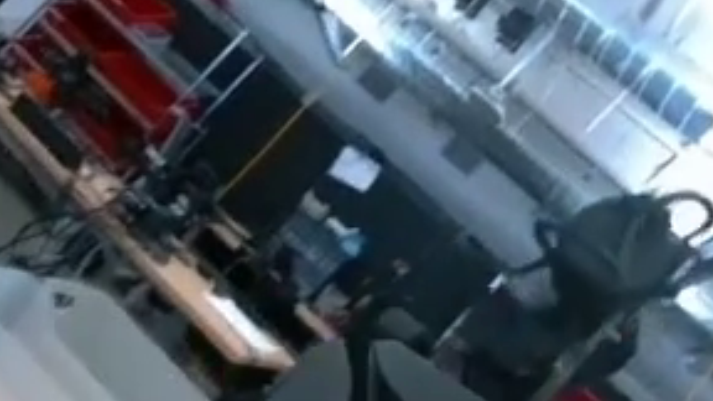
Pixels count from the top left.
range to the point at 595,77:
4.41 meters.
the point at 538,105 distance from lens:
4.45 meters.
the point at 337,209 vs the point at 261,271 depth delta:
1.87 meters.
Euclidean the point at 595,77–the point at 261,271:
2.29 meters.
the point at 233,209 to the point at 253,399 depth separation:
2.72 meters.
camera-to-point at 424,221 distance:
4.94 meters.
